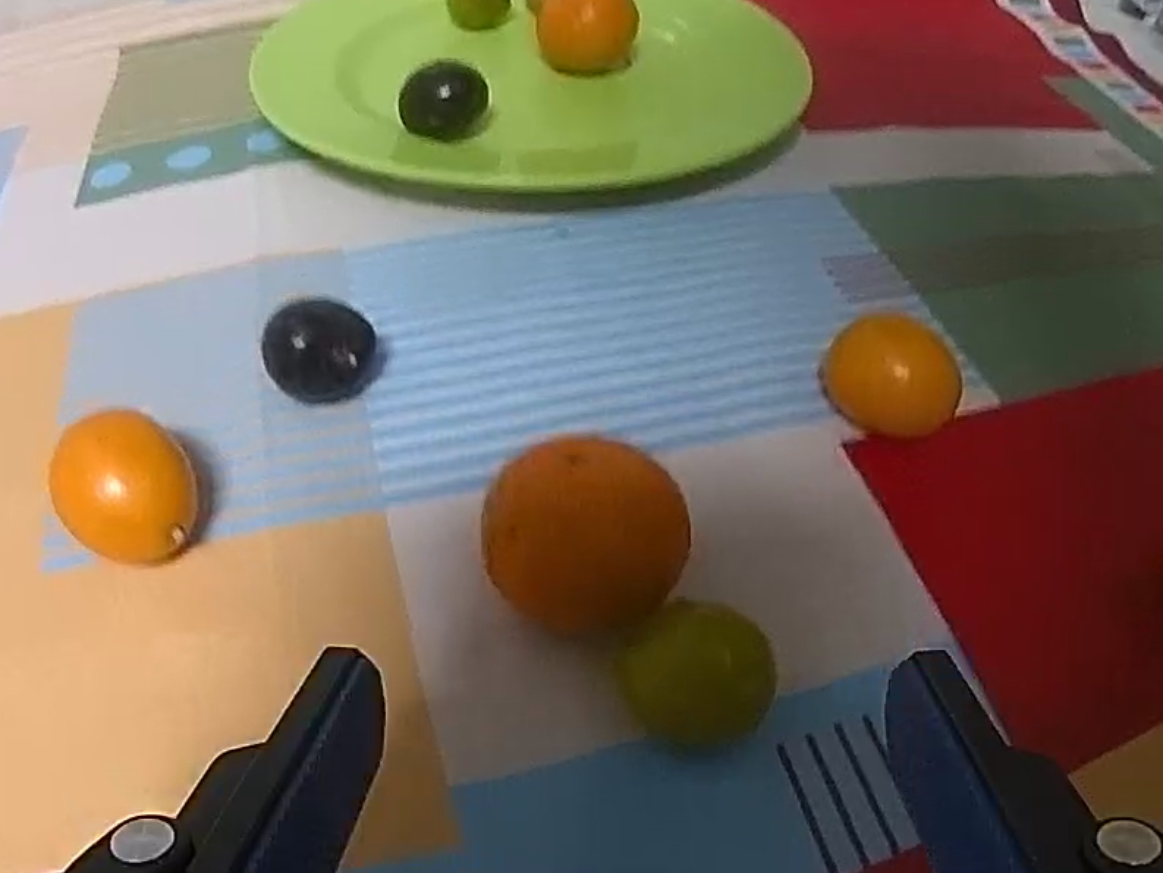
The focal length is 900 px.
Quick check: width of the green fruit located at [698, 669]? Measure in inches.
1.1 in.
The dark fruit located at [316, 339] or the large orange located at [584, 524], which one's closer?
The large orange.
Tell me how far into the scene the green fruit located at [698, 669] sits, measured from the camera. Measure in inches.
6.1 in.
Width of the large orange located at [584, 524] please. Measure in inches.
1.5 in.
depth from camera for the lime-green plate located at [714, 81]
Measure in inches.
13.3 in.
